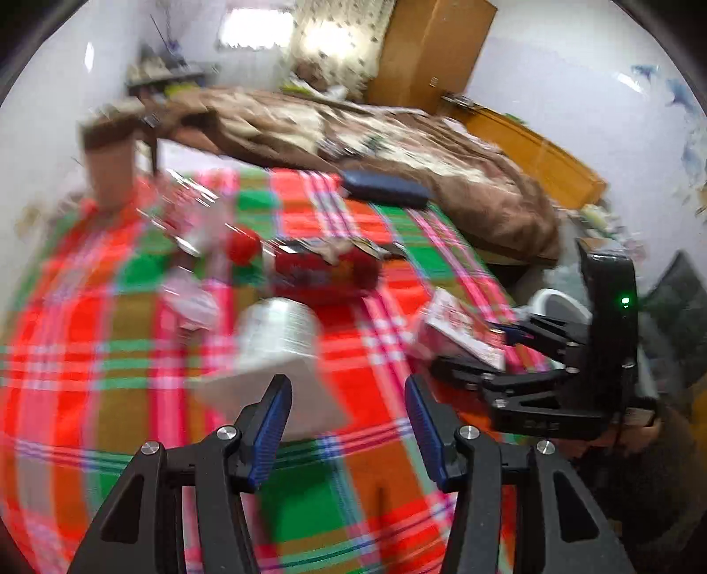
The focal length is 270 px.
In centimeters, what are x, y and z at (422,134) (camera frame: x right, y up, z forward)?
(41.0, 101.2, 128.8)

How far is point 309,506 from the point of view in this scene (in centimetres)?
12.1

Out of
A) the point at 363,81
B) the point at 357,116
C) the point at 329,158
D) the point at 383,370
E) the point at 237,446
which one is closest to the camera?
the point at 237,446

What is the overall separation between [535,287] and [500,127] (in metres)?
1.162

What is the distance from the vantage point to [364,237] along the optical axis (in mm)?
294

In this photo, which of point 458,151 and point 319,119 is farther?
point 458,151

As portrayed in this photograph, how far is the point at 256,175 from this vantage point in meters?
0.338

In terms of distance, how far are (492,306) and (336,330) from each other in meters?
0.185

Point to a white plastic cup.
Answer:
[276,335]

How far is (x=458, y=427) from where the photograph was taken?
0.251ft

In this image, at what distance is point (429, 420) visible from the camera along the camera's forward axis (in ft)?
0.272

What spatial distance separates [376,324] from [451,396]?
3.27 inches

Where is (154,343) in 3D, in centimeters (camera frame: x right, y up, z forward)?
(-13.8, -2.3, 15.4)

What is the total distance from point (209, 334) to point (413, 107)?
7.272ft

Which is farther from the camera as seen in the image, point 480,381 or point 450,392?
point 450,392

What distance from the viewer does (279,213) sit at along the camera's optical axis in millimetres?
287

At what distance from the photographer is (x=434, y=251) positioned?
1.036 feet

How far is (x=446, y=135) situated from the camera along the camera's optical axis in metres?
1.312
